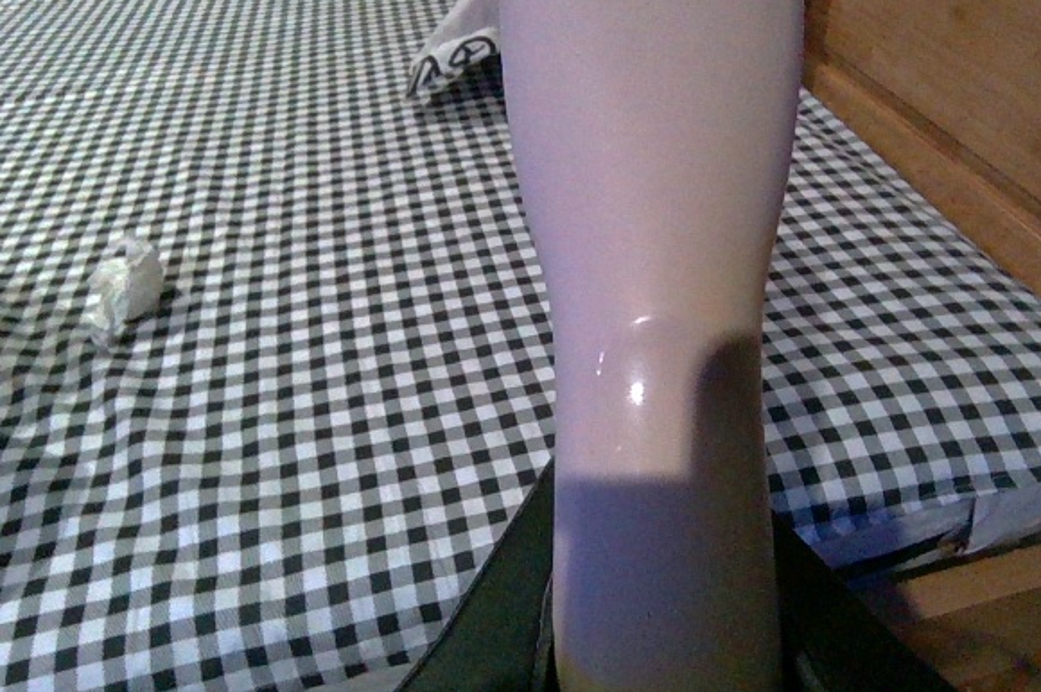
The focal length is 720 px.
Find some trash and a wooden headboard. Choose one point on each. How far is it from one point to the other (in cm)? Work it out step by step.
Trash: pixel (130, 276), depth ≈ 49.7 cm
Wooden headboard: pixel (979, 27), depth ≈ 53.8 cm
Offset across the image ≈ 64.8 cm
Depth offset = 53.8 - 49.7 = 4.1 cm
Straight-line distance = sqrt(offset across the image^2 + depth offset^2) = sqrt(64.8^2 + 4.1^2) = 64.9 cm
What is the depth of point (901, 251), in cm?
54.6
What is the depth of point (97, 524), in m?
0.391
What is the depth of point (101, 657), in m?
0.341
